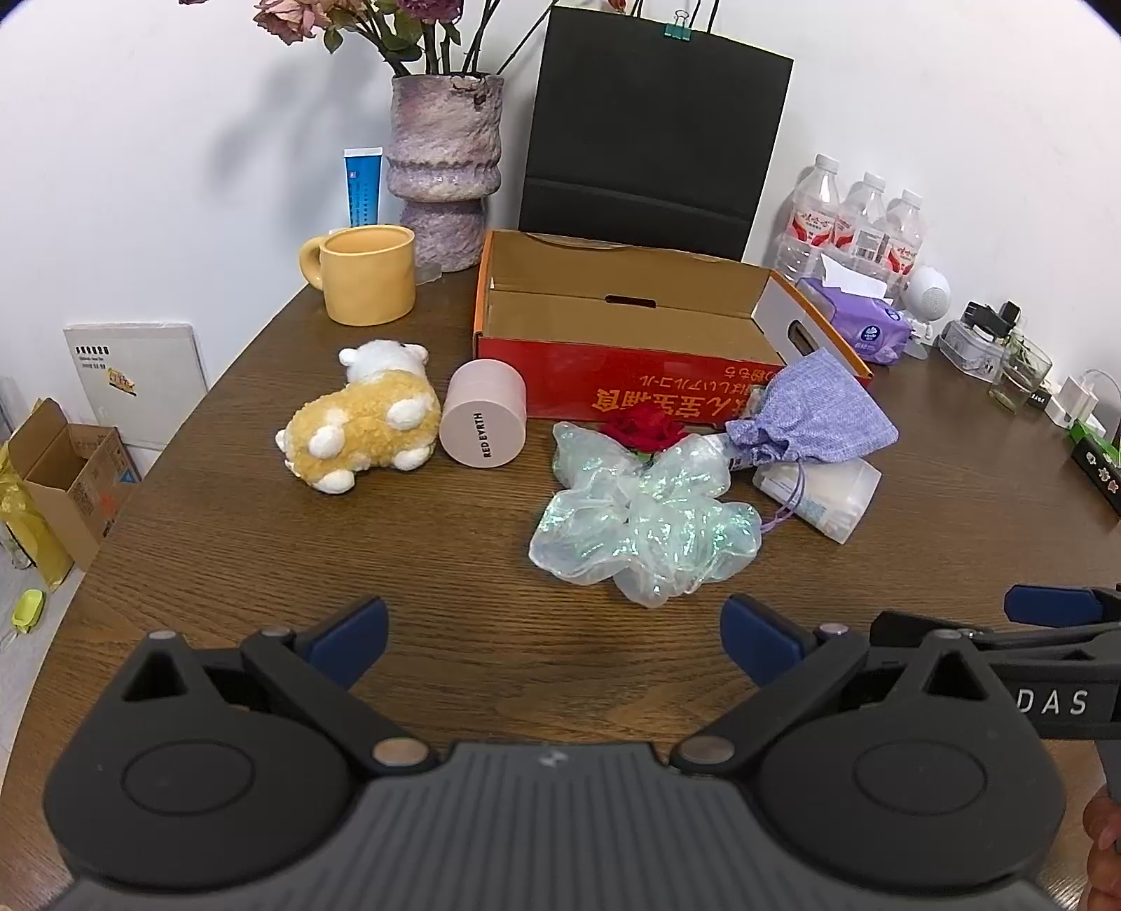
Is it a mistake to try to cover the yellow mug seen at (359,270) with a cloth cut exactly to the outline of the black paper bag seen at (651,140)? No.
Which way should the wrist camera pan, right or left, to push the yellow mug seen at (359,270) out of the image soonest? Right.
Sharing only one half of the picture, right or left, which half would mostly show the plush toy seen at (383,419)? Left.
Suppose the image is a map with north at the bottom. Is the yellow mug seen at (359,270) north of the plush toy seen at (383,419)? No.
In a y-up frame laid over the photo, is the y component of the offset vector from the plush toy seen at (383,419) toward the yellow mug seen at (359,270) positive or negative? Positive.
If the pink cylinder seen at (484,406) were set centered on the black paper bag seen at (651,140), would some of the black paper bag seen at (651,140) still show around it when seen from above? Yes.
